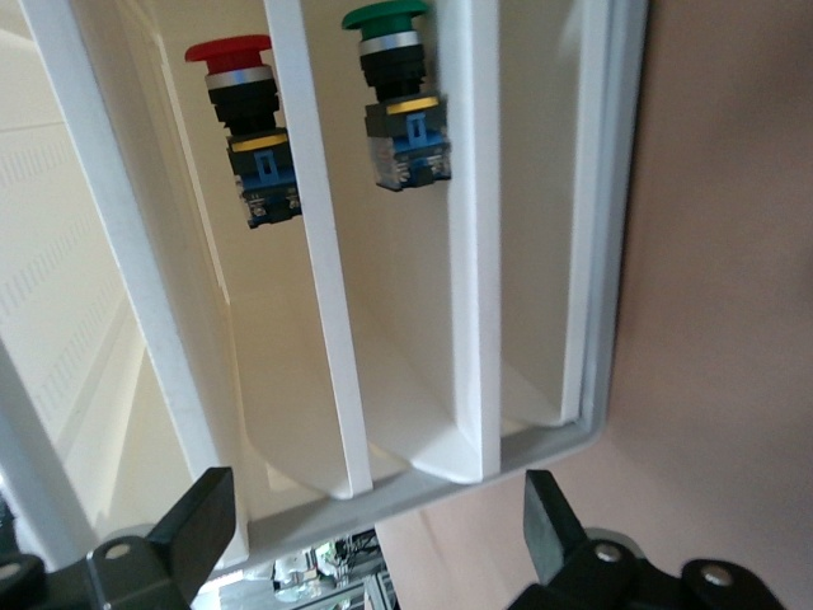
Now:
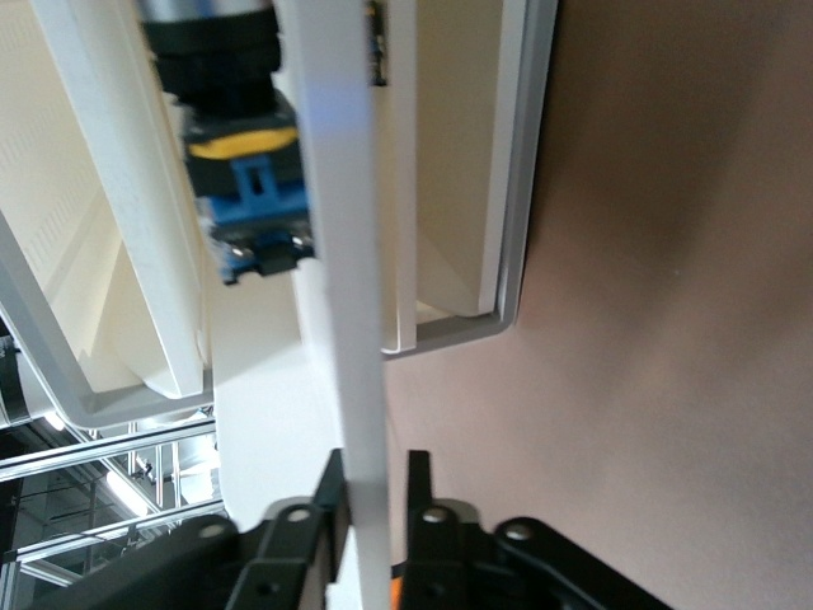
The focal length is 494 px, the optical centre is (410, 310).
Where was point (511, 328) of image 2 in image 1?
[600, 436]
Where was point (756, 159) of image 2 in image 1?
out of view
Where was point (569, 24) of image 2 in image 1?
[657, 98]
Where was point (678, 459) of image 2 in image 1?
out of view
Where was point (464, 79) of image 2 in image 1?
[525, 165]
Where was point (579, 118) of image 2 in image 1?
[683, 197]
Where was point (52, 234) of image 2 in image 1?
[68, 371]
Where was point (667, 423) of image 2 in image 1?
out of view
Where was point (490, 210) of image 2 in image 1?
[572, 305]
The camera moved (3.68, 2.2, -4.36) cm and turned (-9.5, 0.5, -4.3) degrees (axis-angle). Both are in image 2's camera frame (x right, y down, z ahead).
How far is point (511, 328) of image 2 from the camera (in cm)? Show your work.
Match in image 1: (600, 436)
Lens distortion: small
Without the rotation = (600, 436) rotated by (9.5, -0.5, 4.3) degrees = (583, 364)
Disparity in x = 583 - 511 = 72 px
Pixels from centre = 583 - 410 = 173 px
Depth = (focal length · move right - pixels from centre · move ahead) / disparity = (494 · 3.68 - 173 · (-4.36)) / 72 = (1817.92 - (-754.28)) / 72 = 2572.2 / 72 = 35.7 cm
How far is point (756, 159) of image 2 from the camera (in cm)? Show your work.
Match in image 1: out of view, so can't triangulate
Depth ≈ 16.6 cm
